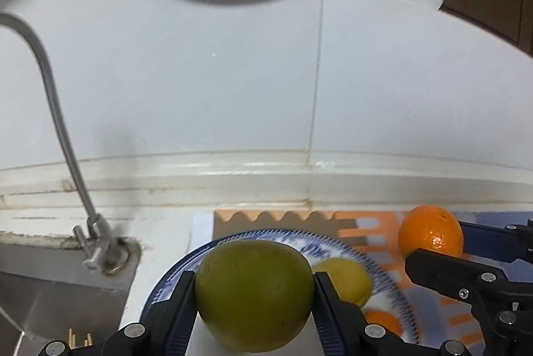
What's the depth to the yellow fruit at (349, 278), in centimetres? Digits only.
Answer: 18.8
How wide is the green fruit at (253, 290), so I know how far to open the claw, in centimetres? Digits only.
Answer: 4.4
